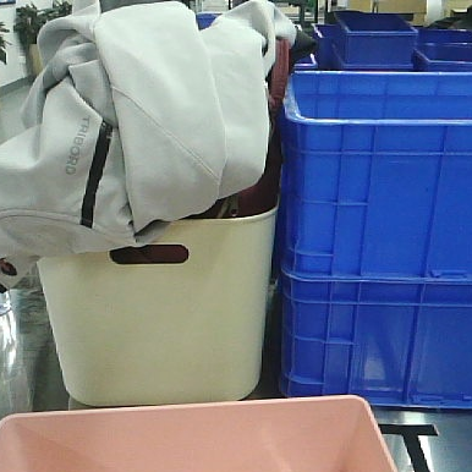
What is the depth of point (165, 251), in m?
0.601
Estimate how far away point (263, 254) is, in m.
0.613
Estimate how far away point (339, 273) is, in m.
0.612
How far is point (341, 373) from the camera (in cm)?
67.3
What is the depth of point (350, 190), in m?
0.579
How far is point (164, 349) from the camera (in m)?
0.642
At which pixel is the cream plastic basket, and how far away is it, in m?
(179, 314), 0.626 m
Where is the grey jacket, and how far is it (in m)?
(136, 119), 0.459 m
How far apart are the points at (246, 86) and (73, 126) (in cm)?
16.0
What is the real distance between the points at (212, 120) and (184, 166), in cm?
4.7
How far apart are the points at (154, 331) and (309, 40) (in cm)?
45.4
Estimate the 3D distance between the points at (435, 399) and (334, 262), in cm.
21.0
